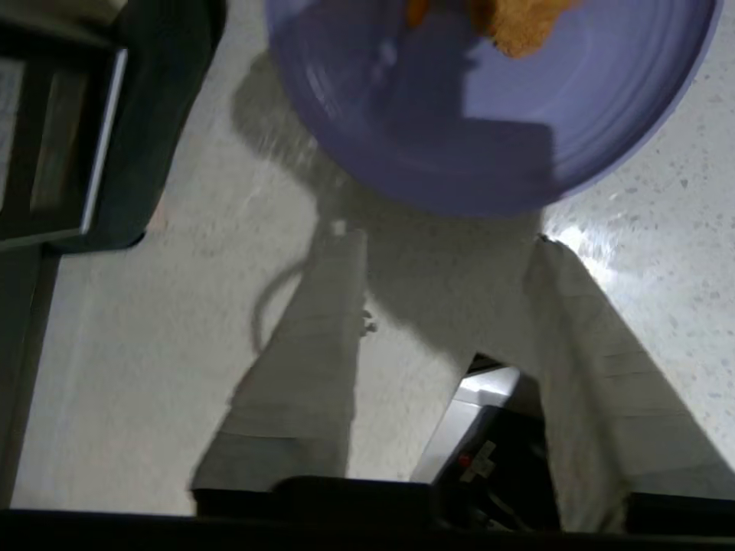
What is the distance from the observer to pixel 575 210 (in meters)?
0.250

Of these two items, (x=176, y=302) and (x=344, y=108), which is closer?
(x=344, y=108)

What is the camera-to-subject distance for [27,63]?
215 mm

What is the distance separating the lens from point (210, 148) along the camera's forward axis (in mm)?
295

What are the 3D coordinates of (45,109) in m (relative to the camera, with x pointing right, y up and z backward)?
(-0.144, 0.075, -0.232)

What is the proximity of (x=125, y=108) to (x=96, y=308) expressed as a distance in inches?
5.60

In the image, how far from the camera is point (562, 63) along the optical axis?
0.738 feet

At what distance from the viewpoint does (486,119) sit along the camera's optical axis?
0.241 m

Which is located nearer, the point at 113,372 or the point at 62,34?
the point at 62,34

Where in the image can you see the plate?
(443, 138)

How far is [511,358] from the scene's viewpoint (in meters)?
0.274

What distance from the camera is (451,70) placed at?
0.240 metres

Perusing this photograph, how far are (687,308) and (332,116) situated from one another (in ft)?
0.679

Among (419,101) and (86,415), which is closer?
(419,101)

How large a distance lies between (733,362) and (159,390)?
13.63 inches

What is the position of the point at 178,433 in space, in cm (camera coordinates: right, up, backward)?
(-12.9, -10.9, -34.9)

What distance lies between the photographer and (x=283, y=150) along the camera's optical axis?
28.4 cm

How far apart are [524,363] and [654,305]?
0.074 metres
